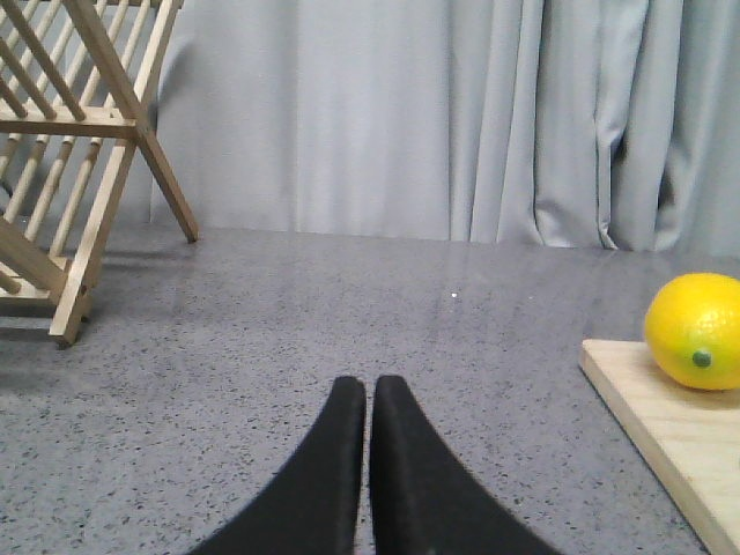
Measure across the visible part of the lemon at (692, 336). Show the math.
Actual size ≈ 6.8 cm
Opposite edges: (692, 273), (692, 386)
Size in pixels = 386 - 273 = 113 px
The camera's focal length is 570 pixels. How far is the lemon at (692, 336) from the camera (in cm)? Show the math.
Depth = focal length · actual size / size in pixels = 570 · 6.8 / 113 = 34.3 cm
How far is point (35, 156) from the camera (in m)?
0.468
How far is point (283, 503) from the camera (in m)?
0.067
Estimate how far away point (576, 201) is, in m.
0.689
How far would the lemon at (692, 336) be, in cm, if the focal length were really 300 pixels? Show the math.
Depth = focal length · actual size / size in pixels = 300 · 6.8 / 113 = 18.1 cm
